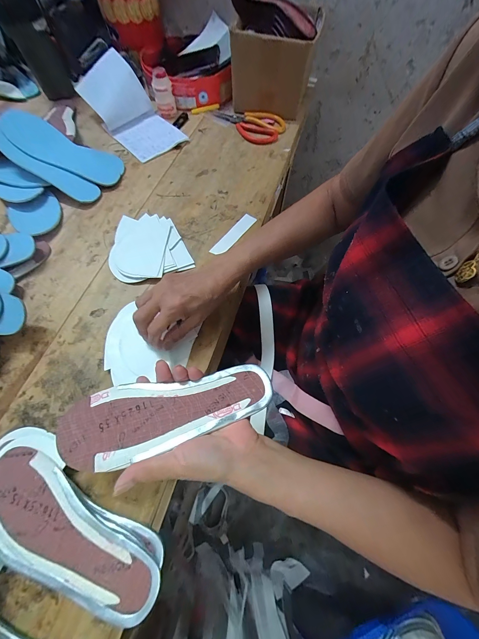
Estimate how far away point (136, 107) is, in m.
0.537
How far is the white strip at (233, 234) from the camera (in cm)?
47.1
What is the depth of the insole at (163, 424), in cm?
27.4
